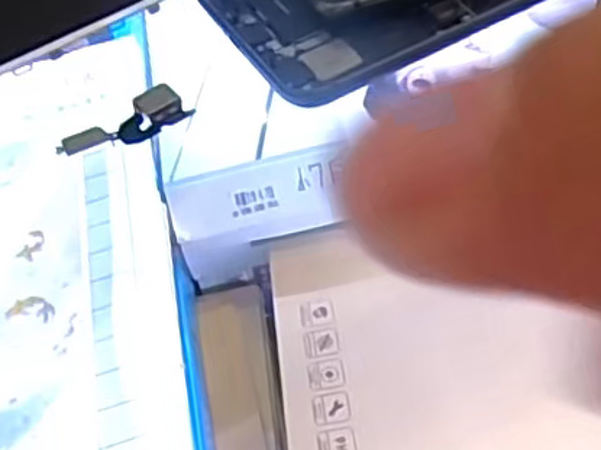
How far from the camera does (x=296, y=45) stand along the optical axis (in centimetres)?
24.0

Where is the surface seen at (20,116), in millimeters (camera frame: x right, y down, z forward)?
(-134, -52, 405)

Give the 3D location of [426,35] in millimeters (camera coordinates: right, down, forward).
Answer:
(37, -55, 235)

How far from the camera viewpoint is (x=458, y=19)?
0.237m

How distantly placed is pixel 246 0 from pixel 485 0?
7.5cm

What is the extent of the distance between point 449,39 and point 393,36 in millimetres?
17

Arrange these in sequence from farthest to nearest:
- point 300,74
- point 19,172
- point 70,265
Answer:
point 19,172
point 70,265
point 300,74

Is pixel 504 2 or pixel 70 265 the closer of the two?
pixel 504 2

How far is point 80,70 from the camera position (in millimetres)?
423

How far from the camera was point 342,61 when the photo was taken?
23.1 cm

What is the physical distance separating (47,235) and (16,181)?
40mm

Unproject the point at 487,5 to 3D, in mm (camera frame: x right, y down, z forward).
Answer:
(56, -66, 238)

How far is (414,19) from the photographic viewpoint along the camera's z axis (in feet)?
0.786

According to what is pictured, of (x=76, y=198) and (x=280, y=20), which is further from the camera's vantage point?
(x=76, y=198)

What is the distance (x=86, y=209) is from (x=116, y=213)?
14mm

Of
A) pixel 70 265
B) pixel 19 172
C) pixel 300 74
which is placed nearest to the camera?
pixel 300 74

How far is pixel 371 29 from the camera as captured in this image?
240 millimetres

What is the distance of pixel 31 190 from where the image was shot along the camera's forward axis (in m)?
0.369

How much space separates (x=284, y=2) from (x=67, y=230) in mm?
152

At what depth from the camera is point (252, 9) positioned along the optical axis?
0.255 metres

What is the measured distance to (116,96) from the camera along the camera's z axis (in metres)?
0.406

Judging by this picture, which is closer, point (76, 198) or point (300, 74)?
point (300, 74)

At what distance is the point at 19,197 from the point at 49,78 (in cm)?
8.1
